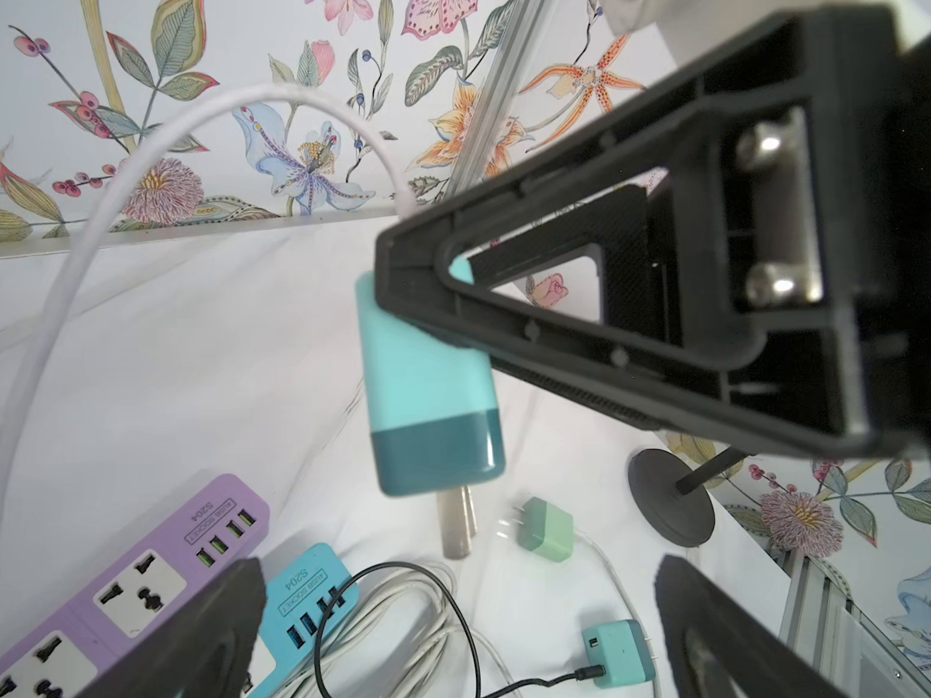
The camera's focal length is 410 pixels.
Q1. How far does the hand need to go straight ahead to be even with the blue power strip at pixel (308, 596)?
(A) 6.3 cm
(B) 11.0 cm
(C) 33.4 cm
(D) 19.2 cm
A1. B

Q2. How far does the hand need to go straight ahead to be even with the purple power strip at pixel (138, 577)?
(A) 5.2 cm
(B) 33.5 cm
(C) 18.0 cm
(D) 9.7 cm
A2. D

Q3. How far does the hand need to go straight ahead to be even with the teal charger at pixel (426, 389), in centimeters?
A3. 0.6 cm

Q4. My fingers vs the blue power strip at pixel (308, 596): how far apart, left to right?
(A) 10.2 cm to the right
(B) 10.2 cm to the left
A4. B

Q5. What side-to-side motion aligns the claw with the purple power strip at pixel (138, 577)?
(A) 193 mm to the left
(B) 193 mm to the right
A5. A

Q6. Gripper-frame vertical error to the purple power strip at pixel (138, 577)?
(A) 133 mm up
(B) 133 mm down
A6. B

